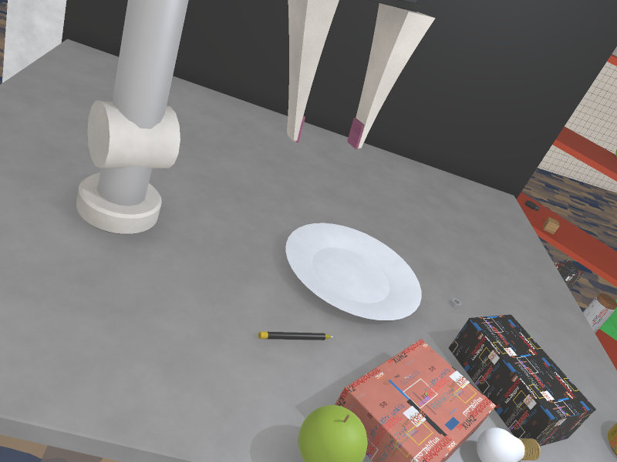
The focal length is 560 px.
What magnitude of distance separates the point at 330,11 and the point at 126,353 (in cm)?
43.5

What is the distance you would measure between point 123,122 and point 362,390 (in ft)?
1.436

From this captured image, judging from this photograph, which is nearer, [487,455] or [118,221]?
[487,455]

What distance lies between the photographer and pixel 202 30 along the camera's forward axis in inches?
49.14

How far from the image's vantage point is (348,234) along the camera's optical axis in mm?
976

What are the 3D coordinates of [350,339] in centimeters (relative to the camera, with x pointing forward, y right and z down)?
(77.8, 5.8, 15.0)

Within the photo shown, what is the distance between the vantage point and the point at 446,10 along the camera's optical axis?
1.216 m

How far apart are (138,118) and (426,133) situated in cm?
83.6

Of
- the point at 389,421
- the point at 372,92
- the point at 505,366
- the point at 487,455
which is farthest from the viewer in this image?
the point at 505,366

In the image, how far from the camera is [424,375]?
0.693 m

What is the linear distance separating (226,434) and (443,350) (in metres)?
0.377

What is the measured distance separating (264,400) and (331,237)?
14.72 inches

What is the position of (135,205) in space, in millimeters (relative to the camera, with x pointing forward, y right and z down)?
(792, -244, -36)

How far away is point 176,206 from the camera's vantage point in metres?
0.886

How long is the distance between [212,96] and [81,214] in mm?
593

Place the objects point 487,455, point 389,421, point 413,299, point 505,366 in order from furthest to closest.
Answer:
point 413,299, point 505,366, point 487,455, point 389,421

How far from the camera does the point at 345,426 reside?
564mm

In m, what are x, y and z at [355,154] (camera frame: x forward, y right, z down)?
(1.312, 0.111, -0.179)

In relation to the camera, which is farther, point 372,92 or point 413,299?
point 413,299

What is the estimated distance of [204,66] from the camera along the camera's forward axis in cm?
129.2

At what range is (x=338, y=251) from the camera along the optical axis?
37.03 inches

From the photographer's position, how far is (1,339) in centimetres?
58.4

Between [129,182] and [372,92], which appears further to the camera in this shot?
[129,182]
